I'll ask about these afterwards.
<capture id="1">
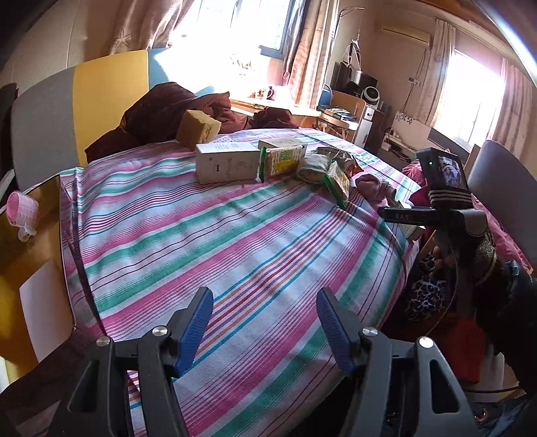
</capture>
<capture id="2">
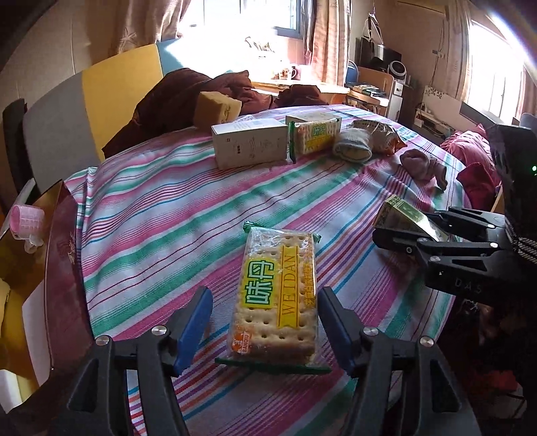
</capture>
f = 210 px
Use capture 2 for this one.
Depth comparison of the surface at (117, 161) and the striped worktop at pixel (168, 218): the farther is the surface at (117, 161).
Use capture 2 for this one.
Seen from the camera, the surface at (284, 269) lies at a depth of five inches.
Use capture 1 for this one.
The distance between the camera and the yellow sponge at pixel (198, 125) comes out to fourteen inches.
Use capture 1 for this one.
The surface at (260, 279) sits seven inches from the camera.
